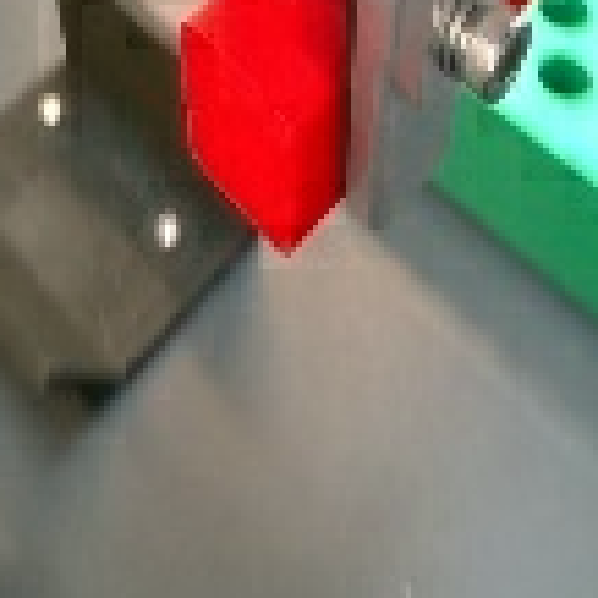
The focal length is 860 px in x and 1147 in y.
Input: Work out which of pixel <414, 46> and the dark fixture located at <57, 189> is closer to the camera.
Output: pixel <414, 46>
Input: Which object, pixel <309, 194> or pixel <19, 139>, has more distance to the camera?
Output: pixel <19, 139>
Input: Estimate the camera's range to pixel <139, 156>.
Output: approximately 36.8 centimeters
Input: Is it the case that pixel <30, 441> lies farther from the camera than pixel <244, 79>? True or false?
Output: true
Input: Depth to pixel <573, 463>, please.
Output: approximately 31.6 centimeters
